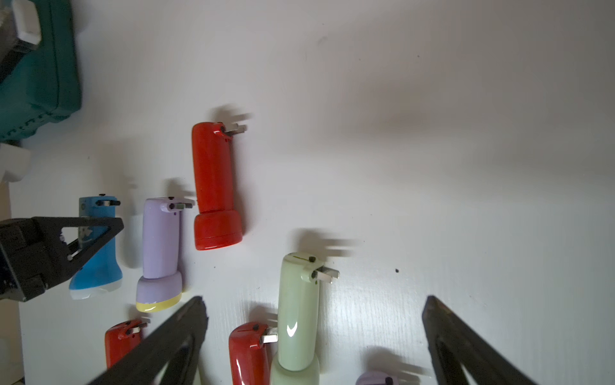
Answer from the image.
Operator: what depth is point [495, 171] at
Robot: 16.0 cm
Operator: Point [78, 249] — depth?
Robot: 28.6 cm
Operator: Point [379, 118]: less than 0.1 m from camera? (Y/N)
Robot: N
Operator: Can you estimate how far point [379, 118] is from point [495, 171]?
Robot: 9.4 cm
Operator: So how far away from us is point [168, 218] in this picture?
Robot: 25.6 cm
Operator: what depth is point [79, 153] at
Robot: 35.2 cm
